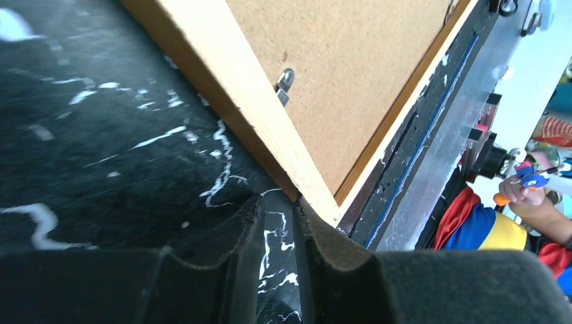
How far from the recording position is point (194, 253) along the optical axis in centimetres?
7.5

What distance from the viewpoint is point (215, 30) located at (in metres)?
0.09

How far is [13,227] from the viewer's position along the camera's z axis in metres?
0.07

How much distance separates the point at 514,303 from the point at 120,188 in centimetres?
9.7

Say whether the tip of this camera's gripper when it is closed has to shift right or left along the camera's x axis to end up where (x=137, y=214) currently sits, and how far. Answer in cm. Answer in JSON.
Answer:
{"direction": "left", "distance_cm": 4.7}

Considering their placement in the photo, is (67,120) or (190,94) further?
(190,94)

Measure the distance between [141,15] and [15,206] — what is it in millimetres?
58

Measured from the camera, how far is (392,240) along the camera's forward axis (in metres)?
0.49

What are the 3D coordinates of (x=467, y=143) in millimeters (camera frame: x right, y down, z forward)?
(495, -57, 764)

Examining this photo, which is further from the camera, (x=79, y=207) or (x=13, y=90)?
(x=79, y=207)

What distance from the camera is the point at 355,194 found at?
229mm

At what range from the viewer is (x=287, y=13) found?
11.6 centimetres

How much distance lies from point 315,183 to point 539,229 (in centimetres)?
120.2

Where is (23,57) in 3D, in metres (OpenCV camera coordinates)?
(-0.056, -0.024, 0.063)

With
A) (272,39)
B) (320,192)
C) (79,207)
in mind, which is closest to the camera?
(79,207)

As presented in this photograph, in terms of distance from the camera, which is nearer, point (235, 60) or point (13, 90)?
point (13, 90)

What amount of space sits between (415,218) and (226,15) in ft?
2.04

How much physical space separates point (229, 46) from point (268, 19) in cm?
2.9

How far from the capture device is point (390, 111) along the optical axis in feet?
0.81

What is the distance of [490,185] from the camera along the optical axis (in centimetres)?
105.6

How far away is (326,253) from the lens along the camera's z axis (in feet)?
0.24

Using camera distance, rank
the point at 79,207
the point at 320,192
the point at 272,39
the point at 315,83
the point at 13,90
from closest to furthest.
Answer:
the point at 13,90 < the point at 79,207 < the point at 272,39 < the point at 315,83 < the point at 320,192

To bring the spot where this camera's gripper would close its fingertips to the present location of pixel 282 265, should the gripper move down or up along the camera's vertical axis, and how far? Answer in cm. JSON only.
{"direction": "down", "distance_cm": 5.3}

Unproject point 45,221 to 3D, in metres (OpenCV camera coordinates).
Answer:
(-0.064, 0.015, 0.079)

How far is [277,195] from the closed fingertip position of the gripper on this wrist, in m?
0.01

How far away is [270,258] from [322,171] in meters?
0.07

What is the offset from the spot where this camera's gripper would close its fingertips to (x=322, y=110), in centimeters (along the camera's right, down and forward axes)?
(2.6, -4.9, 1.6)
